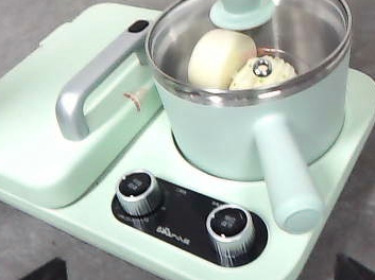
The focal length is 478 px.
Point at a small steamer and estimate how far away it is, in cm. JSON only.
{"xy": [260, 122], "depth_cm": 33.2}
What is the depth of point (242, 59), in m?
0.40
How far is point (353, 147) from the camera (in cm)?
38.7
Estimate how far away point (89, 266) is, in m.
0.42
